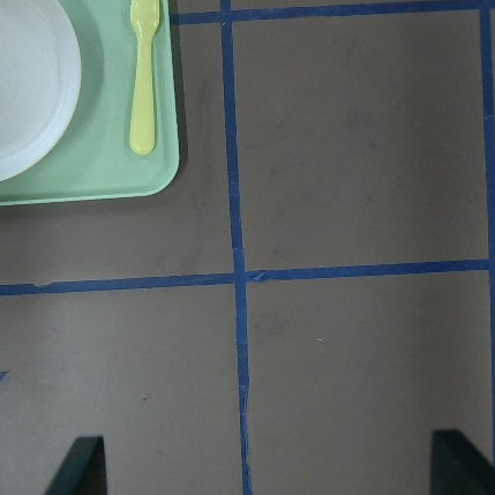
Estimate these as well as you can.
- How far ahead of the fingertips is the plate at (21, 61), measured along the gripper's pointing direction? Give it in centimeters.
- about 33.9 centimeters
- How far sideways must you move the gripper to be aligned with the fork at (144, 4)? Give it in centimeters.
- left: 8.5 centimeters
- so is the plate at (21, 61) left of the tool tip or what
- yes
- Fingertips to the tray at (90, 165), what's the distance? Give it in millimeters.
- about 377 millimeters
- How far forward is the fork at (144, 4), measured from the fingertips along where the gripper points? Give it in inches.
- about 13.2 inches
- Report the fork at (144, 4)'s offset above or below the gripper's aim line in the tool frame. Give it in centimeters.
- up: 24.3 centimeters
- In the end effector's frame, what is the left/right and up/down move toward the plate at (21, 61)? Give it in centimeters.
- left: 19.7 centimeters / up: 19.5 centimeters
